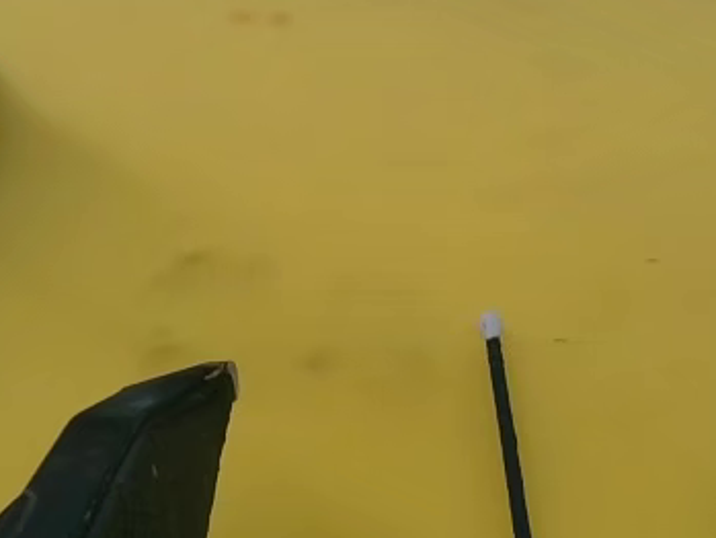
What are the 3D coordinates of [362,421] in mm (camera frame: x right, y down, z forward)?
(1, 28, 145)

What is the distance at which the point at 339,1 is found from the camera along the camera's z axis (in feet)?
0.847

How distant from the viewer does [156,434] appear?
0.080m

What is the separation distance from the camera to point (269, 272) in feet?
0.564

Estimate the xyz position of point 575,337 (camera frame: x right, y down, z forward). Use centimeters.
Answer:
(4.5, 1.4, 16.0)

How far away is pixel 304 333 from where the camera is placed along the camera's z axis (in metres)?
0.160

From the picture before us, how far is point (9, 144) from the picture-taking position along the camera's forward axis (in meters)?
0.201

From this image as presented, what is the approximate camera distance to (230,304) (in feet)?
0.543

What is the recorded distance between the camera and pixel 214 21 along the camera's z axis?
0.808 ft

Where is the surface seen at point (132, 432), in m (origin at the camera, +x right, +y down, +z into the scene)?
(-0.021, 0.015, 0.077)

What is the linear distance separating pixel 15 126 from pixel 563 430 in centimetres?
15.1

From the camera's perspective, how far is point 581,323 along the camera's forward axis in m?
0.163

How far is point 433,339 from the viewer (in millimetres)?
159
